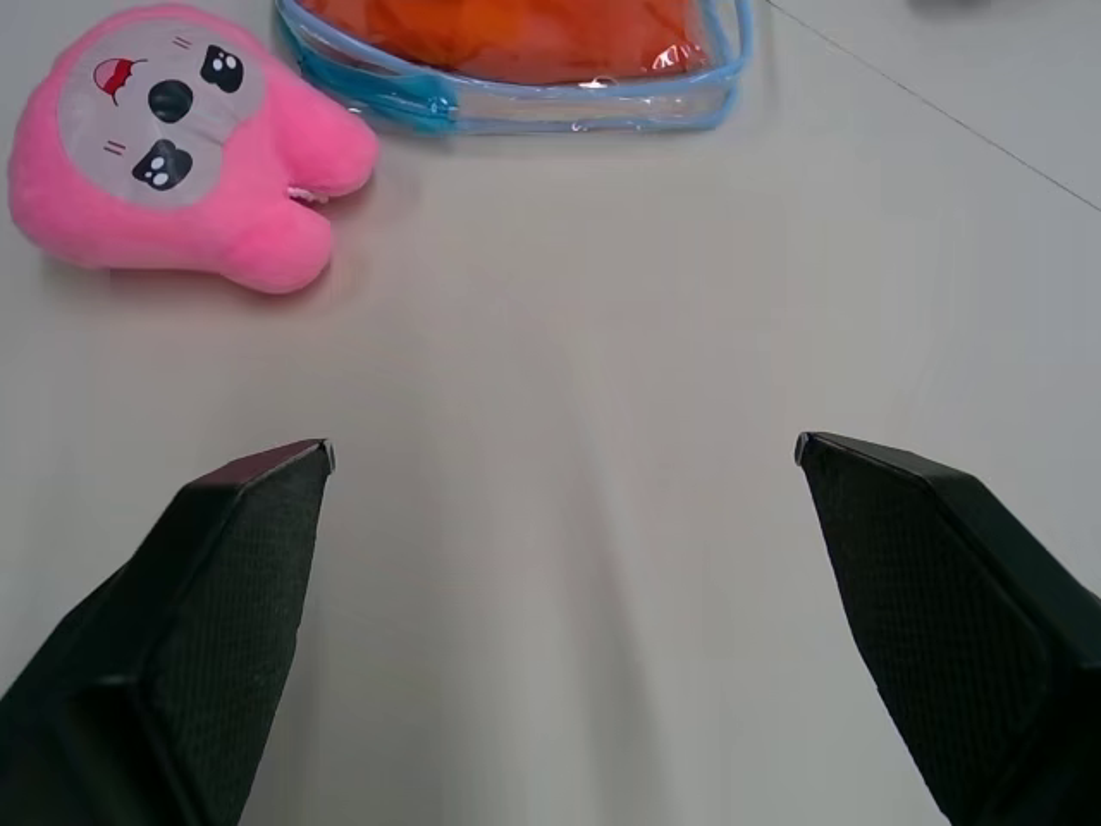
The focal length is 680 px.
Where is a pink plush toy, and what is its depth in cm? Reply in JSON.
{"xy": [172, 140], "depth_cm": 18.1}
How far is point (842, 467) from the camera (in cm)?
9.2
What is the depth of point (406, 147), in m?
0.267
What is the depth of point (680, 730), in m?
0.170
